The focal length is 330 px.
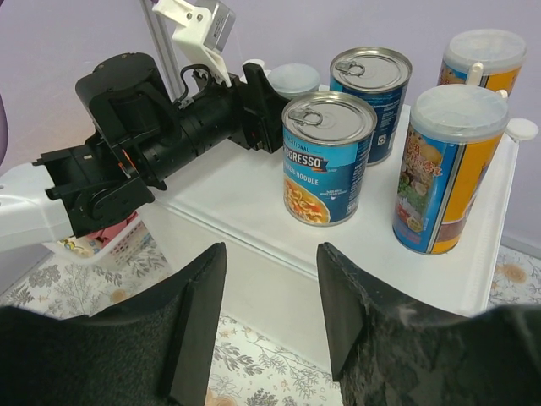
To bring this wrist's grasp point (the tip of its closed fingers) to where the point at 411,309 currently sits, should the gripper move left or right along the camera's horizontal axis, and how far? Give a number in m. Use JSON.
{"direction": "right", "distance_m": 0.031}

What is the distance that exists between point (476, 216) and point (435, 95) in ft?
0.50

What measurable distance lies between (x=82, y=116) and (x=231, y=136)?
52.0cm

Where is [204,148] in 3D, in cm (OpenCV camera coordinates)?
(-7.4, -6.2, 35.1)

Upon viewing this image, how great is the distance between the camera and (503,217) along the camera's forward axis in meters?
0.33

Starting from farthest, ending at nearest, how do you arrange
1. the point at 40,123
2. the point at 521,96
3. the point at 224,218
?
1. the point at 40,123
2. the point at 521,96
3. the point at 224,218

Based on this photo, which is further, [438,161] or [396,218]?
[396,218]

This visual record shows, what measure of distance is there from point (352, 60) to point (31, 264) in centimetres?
76.2

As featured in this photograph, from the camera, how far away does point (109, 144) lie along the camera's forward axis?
0.949ft

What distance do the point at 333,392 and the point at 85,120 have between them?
2.444 ft

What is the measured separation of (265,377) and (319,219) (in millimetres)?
334

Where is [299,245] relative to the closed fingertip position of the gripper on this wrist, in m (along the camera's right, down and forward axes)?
(0.027, 0.021, 0.186)

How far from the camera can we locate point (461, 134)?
0.742 feet

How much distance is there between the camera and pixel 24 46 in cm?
59.0

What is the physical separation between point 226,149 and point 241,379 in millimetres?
372

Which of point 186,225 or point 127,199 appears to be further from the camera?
point 186,225

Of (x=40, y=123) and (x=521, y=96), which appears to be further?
(x=40, y=123)

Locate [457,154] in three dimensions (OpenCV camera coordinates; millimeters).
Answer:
(132, -38, 235)

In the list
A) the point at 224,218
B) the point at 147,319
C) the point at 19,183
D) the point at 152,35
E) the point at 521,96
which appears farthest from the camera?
the point at 152,35

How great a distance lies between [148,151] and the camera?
1.014 feet

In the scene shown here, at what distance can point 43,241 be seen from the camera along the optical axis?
29.4 cm

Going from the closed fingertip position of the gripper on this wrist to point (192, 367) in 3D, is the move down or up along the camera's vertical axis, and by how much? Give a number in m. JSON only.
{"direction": "down", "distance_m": 0.025}

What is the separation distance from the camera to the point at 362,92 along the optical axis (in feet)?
1.09

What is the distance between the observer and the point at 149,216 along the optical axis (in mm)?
432

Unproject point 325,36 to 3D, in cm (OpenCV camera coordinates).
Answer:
(9.4, -30.4, 58.8)

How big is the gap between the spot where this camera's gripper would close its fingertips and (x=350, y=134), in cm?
17.1

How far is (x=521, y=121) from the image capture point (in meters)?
0.42
